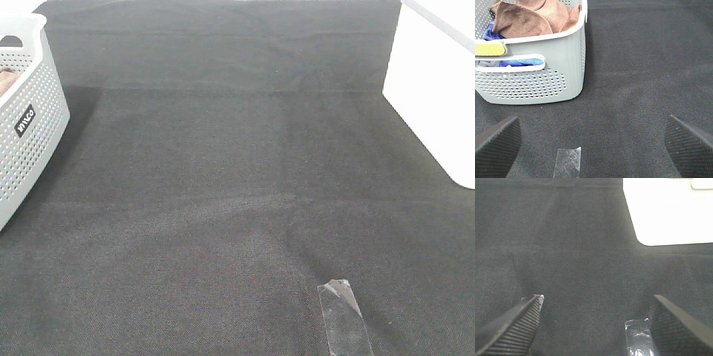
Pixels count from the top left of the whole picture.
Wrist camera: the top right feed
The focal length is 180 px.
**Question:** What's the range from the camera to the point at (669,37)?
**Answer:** roughly 57.0 cm

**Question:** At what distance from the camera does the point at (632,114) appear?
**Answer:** roughly 40.2 cm

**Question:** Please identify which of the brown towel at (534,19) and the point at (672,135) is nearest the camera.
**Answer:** the point at (672,135)

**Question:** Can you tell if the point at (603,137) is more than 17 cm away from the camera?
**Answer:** yes

